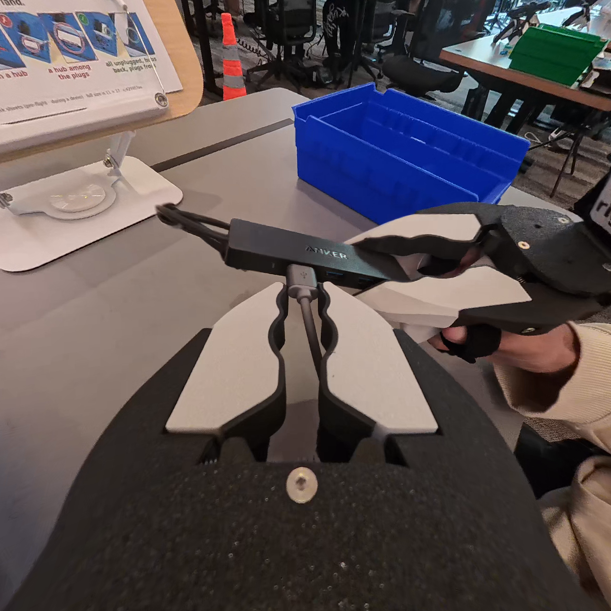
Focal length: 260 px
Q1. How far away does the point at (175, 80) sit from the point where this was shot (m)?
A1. About 0.289 m.

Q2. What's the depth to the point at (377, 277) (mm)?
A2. About 148 mm.

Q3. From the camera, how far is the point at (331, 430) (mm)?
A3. About 76 mm.

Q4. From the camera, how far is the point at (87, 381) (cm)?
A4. About 23.0 cm.

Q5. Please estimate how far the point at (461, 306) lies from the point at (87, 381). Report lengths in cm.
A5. About 29.7 cm.

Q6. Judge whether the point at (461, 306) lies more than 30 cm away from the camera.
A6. No.

